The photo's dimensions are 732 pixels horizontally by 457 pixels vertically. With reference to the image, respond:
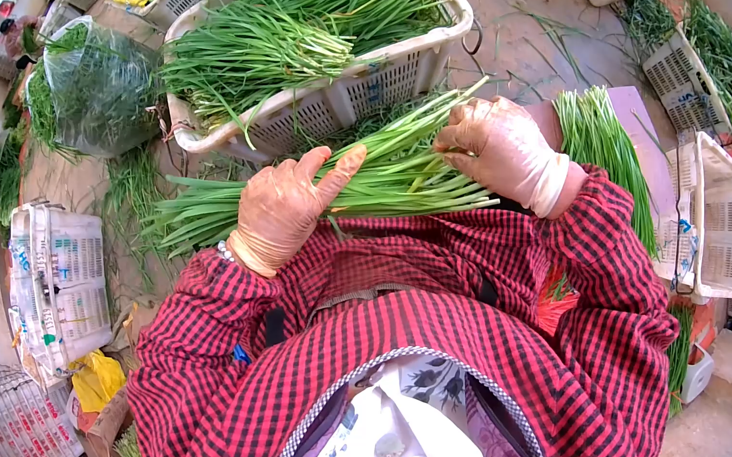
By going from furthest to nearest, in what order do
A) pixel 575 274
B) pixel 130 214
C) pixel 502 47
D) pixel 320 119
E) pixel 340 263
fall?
pixel 130 214
pixel 502 47
pixel 320 119
pixel 340 263
pixel 575 274

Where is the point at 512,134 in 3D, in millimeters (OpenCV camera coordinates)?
(131, -86, 233)

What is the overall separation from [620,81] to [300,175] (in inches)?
49.32

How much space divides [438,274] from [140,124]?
107.6 centimetres

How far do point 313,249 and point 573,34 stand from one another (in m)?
1.195

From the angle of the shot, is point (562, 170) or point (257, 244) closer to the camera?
point (562, 170)

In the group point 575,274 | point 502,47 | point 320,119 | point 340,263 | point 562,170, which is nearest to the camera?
point 562,170

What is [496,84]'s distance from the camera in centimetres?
78.8

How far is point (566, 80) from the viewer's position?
0.750 meters

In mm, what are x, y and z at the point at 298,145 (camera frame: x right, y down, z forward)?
(-182, -222, 757)

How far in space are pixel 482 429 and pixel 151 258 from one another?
115.8cm

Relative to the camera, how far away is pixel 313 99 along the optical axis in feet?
1.886

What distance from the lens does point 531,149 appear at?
227 mm

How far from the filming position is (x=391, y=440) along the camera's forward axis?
0.593 ft

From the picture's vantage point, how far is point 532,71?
0.767m

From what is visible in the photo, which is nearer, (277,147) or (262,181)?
(262,181)

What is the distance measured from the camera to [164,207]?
1.089 ft

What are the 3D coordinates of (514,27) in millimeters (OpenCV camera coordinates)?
(506, -708, 756)

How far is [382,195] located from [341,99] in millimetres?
408

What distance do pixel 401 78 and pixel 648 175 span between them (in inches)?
25.85

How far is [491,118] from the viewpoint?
23.8 cm

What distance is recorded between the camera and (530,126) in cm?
23.7

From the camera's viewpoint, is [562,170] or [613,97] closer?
[562,170]
